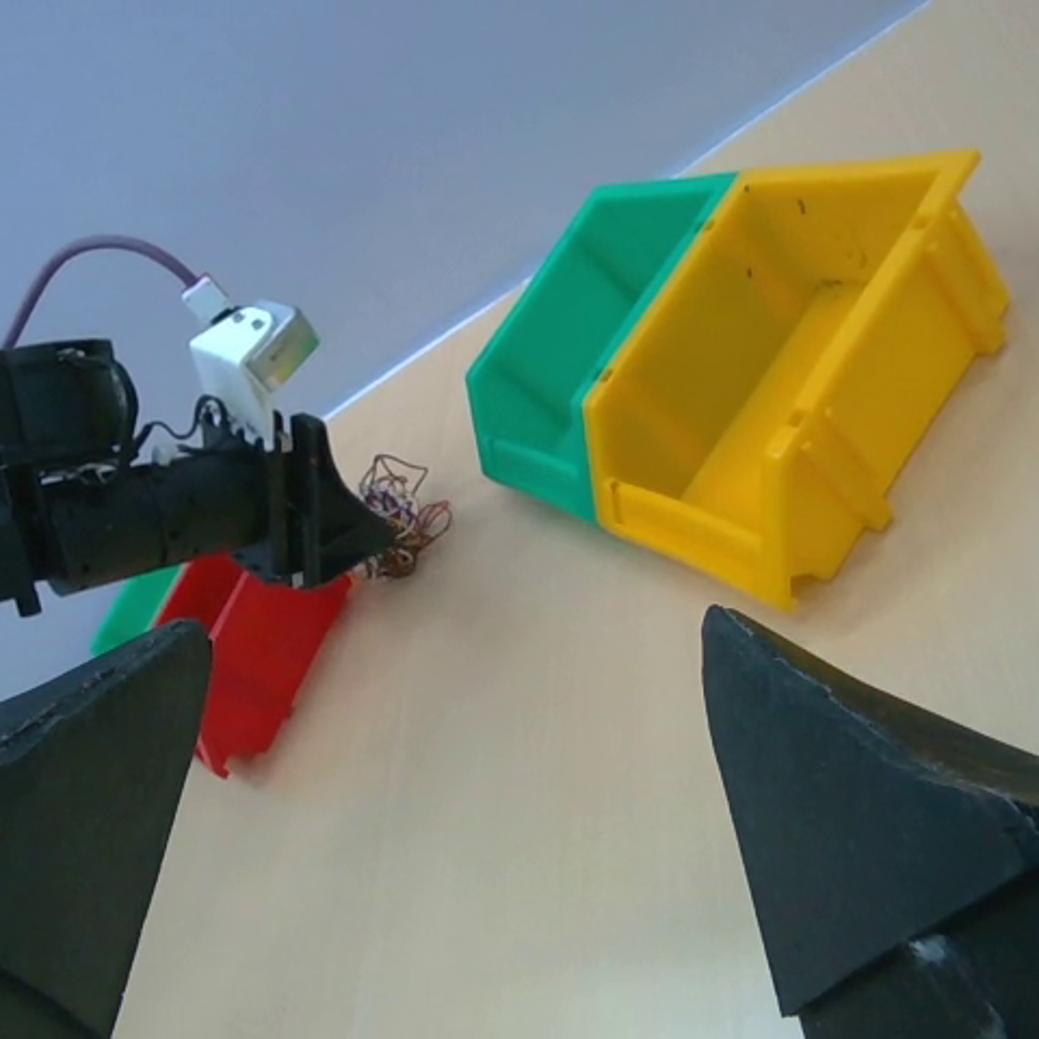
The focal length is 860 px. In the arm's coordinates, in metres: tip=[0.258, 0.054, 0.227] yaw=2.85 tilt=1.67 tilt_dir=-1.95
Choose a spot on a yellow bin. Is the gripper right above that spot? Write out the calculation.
Yellow bin: at (760, 412)
Spot straight below the gripper: (949, 967)
Offset right in the image ≈ 0.015 m (measured parallel to the ground, though from here the point appears left of the landing spot)
Offset up in the image ≈ 0.253 m
Image right, in the arm's axes = (cos(yaw), sin(yaw)) = (cos(2.85), sin(2.85)) = (-0.958, 0.287)
Image up, in the arm's axes = (-sin(yaw), cos(yaw)) = (-0.287, -0.958)
Move = offset right · image right + offset up · image up = 0.015 · (-0.958, 0.287) + 0.253 · (-0.287, -0.958) = (-0.087, -0.238) m
New position = tip + move = (0.258, 0.054) + (-0.087, -0.238) = (0.171, -0.184) m
Distance to move = √((-0.087)² + (-0.238)²) = 0.253 m
Lined up (within 0.02 m)? 0.253 ≥ 0.02, so no
